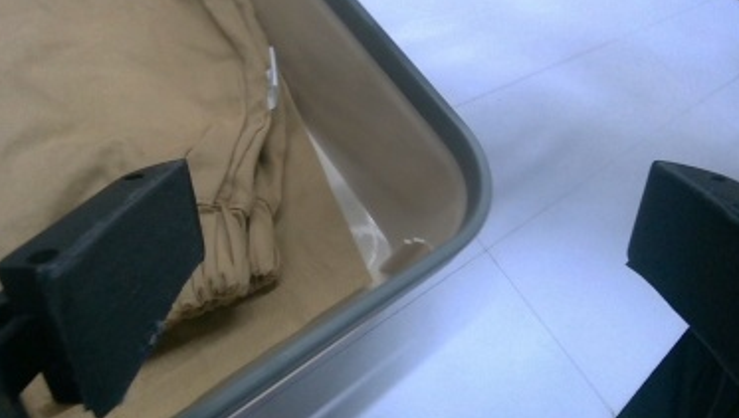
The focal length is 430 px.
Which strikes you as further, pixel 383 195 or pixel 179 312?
pixel 383 195

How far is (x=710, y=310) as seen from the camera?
68 mm

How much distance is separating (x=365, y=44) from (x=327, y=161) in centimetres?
7.5

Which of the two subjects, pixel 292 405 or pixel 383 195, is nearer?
pixel 292 405

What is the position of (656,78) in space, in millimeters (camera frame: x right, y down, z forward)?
(264, -120, 381)

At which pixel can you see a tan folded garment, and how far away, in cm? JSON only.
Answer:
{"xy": [78, 104], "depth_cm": 19.2}

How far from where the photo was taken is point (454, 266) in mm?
233

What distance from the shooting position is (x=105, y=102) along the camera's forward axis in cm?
20.1

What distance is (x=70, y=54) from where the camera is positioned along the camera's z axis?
0.21m

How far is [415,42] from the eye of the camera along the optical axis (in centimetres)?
31.8

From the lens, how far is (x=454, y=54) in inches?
12.71

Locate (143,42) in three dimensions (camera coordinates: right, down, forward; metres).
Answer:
(-0.118, -0.087, 0.231)

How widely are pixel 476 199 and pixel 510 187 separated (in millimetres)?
137

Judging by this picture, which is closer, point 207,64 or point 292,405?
point 292,405

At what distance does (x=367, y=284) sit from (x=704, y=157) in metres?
0.32

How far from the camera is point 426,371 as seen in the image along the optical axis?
201 millimetres

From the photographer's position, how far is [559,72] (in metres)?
0.35

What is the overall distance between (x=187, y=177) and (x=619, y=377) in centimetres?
24.3
